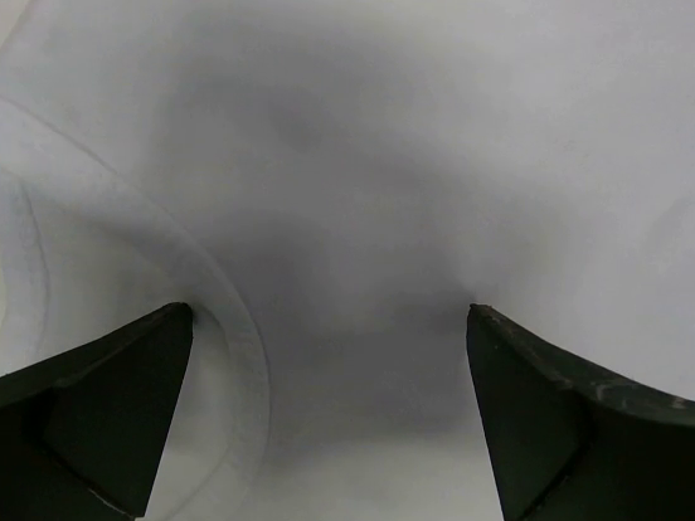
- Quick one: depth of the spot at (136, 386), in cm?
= 11.2
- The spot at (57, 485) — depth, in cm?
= 8.2
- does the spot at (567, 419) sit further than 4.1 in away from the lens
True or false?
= False
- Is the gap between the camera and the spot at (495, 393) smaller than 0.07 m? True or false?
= False
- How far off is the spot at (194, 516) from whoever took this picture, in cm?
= 18.3
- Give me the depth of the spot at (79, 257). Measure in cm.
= 14.1
